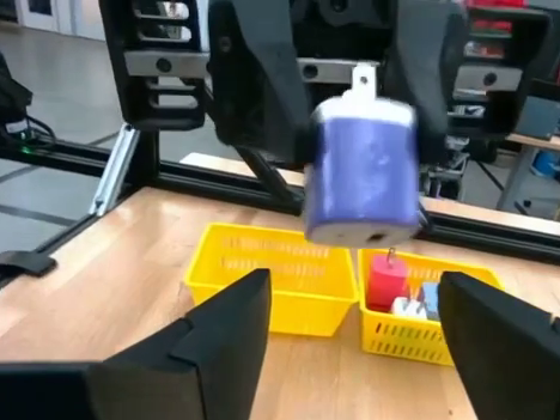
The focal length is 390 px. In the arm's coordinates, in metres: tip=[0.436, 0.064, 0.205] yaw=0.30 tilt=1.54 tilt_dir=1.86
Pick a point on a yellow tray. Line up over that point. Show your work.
Yellow tray: at (315, 297)
Spot straight below the gripper: (353, 283)
Offset right in the picture ≈ 0.007 m (measured parallel to the ground, though from here the point appears left of the landing spot)
Offset up in the picture ≈ 0.189 m (measured parallel to the ground, though from here the point appears below the landing spot)
Picture right, in the arm's axes = (cos(yaw), sin(yaw)) = (cos(0.30), sin(0.30)) = (0.955, 0.296)
Picture up, in the arm's axes = (-sin(yaw), cos(yaw)) = (-0.296, 0.955)
Move = offset right × picture right + offset up × picture up = 0.007 × (0.955, 0.296) + 0.189 × (-0.296, 0.955) = (-0.049, 0.183) m
Goal = tip + move = (0.436, 0.064) + (-0.049, 0.183) = (0.387, 0.247) m
Length of the move = √((-0.049)² + 0.183²) = 0.189 m
Lined up before moving (within 0.02 m)? 0.189 ≥ 0.02, so no
